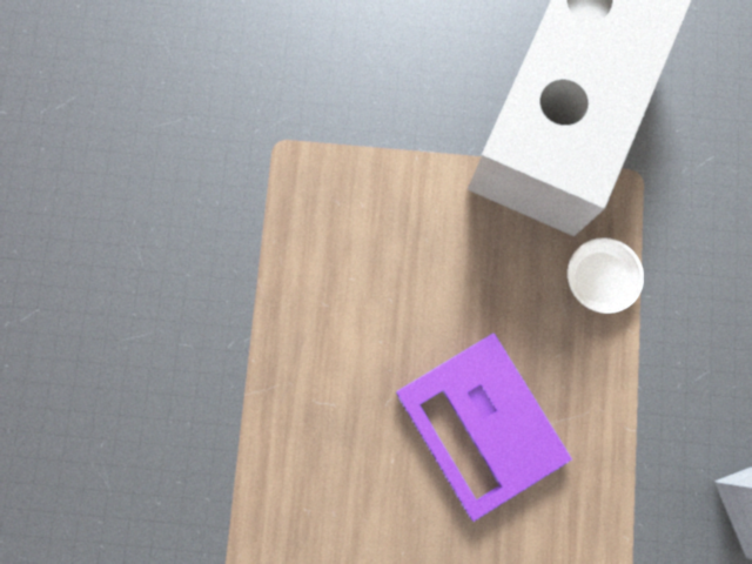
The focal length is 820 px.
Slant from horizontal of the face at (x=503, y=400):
0 deg
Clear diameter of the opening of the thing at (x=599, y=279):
5cm
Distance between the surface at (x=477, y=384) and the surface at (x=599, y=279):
12cm
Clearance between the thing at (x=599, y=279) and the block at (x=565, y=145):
1cm
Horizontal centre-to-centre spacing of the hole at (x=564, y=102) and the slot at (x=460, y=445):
23cm
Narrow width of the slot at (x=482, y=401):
1cm
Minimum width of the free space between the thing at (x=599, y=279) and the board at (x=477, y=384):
6cm
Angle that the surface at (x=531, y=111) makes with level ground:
0 deg
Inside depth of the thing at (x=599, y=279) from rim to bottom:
1cm
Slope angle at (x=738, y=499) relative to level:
90 deg
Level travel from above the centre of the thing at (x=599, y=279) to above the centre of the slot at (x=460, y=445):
15cm
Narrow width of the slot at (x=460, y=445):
2cm
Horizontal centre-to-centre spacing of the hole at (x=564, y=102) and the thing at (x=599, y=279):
11cm
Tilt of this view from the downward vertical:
10 deg
